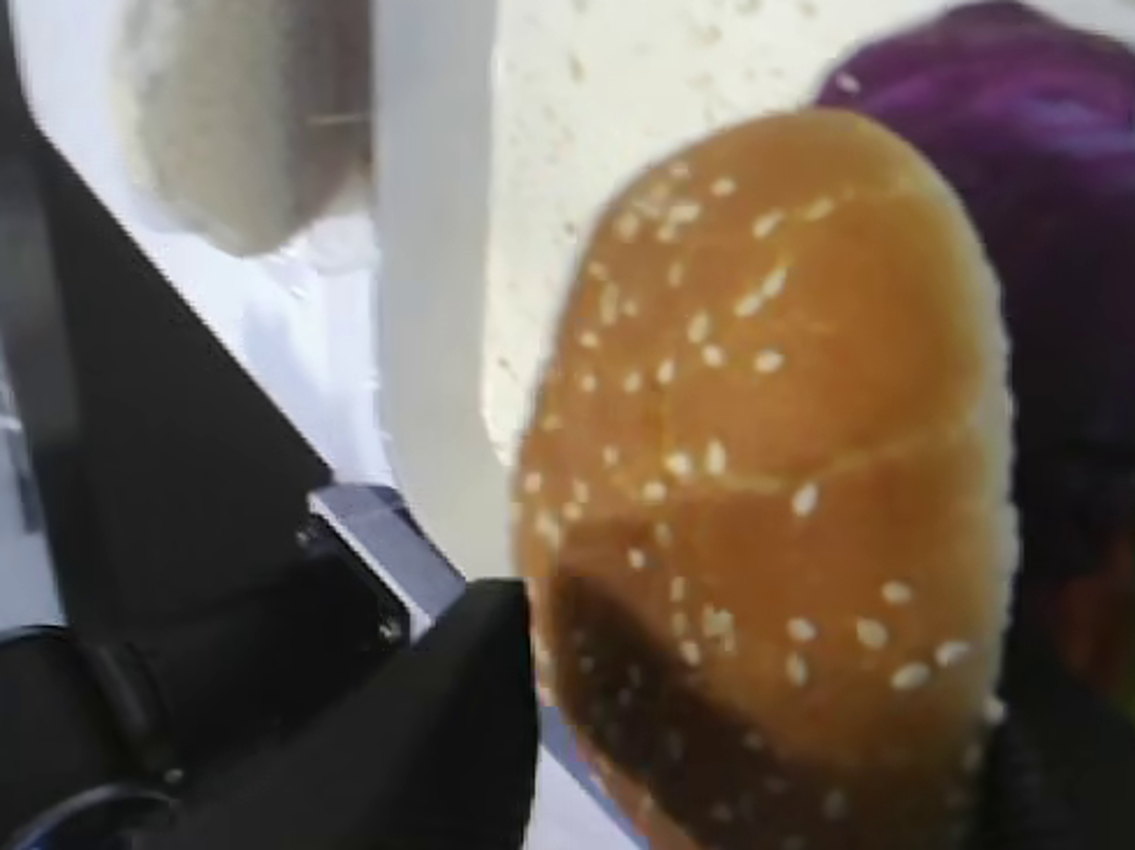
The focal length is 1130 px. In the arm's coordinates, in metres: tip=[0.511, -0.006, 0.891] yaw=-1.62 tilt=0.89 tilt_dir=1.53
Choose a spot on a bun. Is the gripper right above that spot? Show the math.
Bun: at (772, 508)
Going straight down, the gripper lands at: (729, 669)
Error right in the image ≈ 0.018 m
Error up in the image ≈ 0.031 m
Image right, in the arm's axes = (cos(yaw), sin(yaw)) = (cos(-1.62), sin(-1.62)) = (-0.049, -0.999)
Image up, in the arm's axes = (-sin(yaw), cos(yaw)) = (0.999, -0.049)
Move = error right × image right + error up × image up = 0.018 × (-0.049, -0.999) + 0.031 × (0.999, -0.049) = (0.030, -0.020) m
Goal = tip + move = (0.511, -0.006) + (0.030, -0.020) = (0.541, -0.026) m
Length of the move = √(0.030² + (-0.020)²) = 0.036 m
Lined up (within 0.02 m)? 0.036 ≥ 0.02, so no
